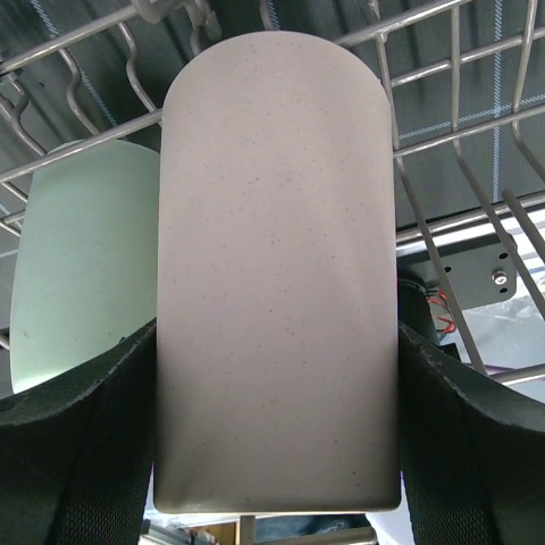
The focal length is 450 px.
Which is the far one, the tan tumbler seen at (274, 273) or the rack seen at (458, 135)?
The rack
